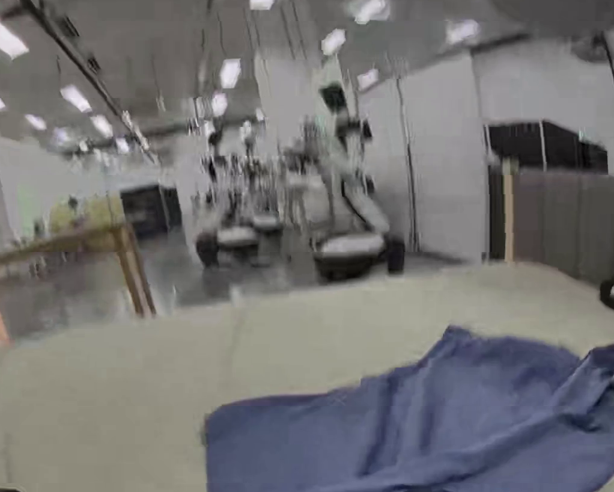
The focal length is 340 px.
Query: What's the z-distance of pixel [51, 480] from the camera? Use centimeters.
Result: The camera is 27.1 centimeters from pixel [51, 480].
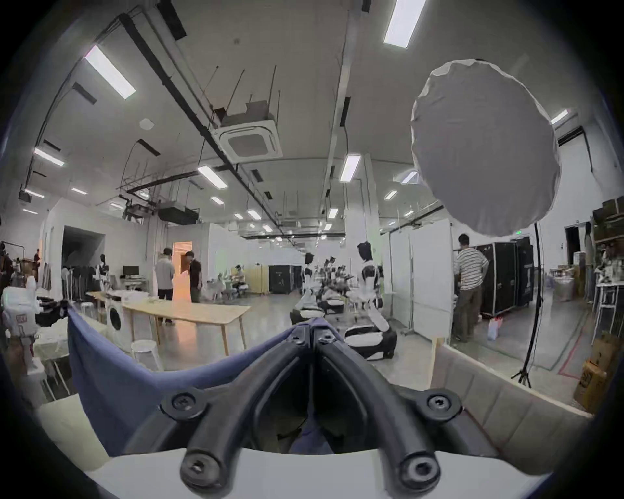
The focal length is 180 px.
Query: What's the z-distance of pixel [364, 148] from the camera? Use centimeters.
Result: The camera is 552.3 centimeters from pixel [364, 148].
